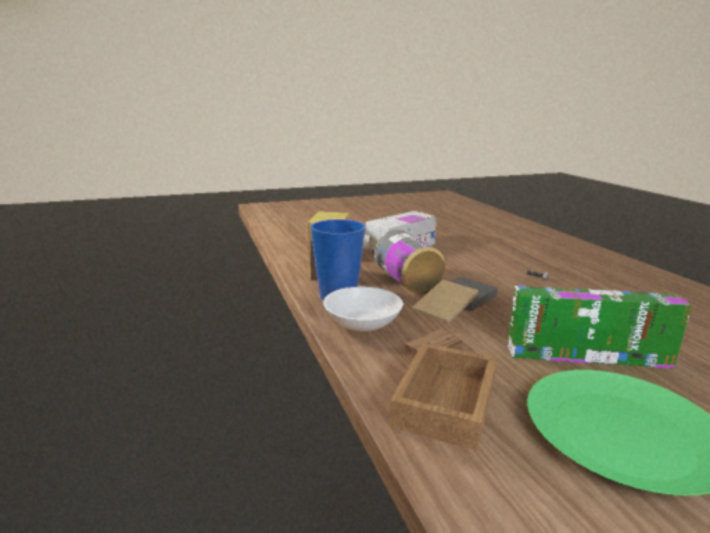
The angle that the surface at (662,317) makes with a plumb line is 0°.
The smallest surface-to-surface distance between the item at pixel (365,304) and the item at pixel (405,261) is 5.2cm.
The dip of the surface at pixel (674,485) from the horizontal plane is 21°.
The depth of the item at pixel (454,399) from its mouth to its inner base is 2.2cm.
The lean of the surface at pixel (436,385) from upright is 90°.
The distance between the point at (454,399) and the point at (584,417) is 12.1cm.
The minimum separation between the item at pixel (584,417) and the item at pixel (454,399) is 3.5cm.
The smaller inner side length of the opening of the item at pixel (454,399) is 6.5cm.
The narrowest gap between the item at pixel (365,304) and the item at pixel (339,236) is 1.2cm.
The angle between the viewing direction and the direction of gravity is 70°.
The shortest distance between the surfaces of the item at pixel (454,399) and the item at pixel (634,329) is 5.9cm.
